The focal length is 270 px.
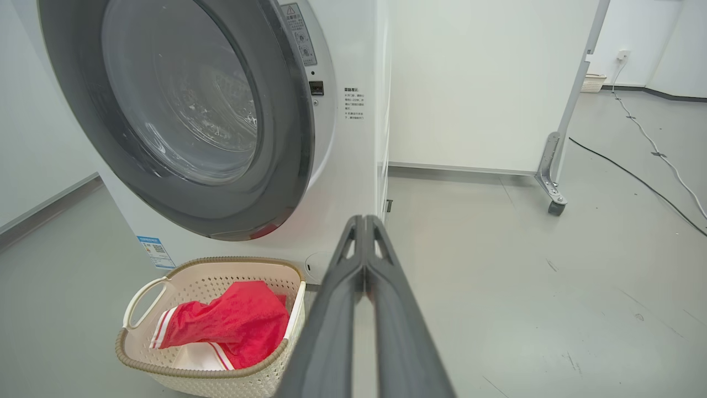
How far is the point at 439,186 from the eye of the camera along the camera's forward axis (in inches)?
41.65

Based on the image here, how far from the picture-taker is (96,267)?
724 millimetres

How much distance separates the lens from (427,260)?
72.2 cm

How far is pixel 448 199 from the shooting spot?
97.4 centimetres

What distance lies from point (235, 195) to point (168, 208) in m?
0.149

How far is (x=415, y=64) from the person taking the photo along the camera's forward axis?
33.42 inches

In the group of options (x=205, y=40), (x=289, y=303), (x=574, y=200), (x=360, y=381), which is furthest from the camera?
(x=574, y=200)

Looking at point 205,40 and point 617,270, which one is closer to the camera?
point 205,40

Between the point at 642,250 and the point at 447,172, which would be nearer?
the point at 642,250

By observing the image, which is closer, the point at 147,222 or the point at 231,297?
the point at 231,297

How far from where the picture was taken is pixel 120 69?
0.423m

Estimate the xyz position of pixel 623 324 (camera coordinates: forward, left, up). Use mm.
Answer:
(544, -572, -264)

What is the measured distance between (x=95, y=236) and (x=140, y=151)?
614 millimetres

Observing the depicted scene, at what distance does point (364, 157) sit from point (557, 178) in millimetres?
904

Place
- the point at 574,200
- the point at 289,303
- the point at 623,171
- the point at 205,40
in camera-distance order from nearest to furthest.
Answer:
the point at 205,40 → the point at 289,303 → the point at 574,200 → the point at 623,171

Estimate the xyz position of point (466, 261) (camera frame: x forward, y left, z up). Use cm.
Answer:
(71.7, -30.1, -16.5)

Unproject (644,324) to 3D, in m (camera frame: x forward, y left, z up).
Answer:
(0.540, -0.619, -0.265)

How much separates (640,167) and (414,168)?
101.1cm

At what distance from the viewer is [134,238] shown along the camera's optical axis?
0.825m

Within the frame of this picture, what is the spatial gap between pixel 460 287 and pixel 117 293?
841mm

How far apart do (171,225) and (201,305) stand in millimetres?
234

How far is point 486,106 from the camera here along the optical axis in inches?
34.63

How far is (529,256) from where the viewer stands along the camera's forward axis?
0.726 meters
